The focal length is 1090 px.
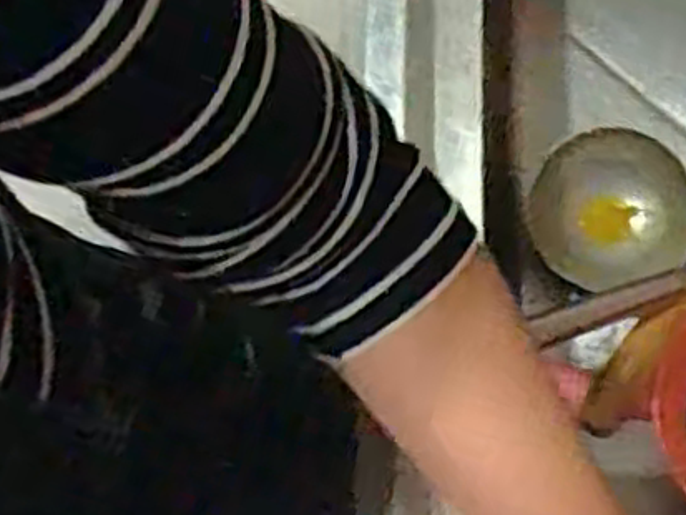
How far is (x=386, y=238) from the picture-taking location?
0.425 meters

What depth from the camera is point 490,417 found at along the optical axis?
1.387ft

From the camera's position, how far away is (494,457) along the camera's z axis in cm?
42.3

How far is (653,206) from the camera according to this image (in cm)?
76.0

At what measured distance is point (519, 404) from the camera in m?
0.422

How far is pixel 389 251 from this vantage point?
0.425 m

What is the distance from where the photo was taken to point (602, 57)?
0.814 metres

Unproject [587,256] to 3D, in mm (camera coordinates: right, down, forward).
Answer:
(178, 0, 791)

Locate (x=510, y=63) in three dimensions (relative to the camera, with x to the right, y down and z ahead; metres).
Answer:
(0.131, -0.154, 0.855)

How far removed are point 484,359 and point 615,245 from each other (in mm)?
388

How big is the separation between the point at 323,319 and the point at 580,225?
41.1cm

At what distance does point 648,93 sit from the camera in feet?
2.647

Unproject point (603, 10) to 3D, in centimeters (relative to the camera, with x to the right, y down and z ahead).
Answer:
(20.1, -19.5, 83.1)

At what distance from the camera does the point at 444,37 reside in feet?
2.158
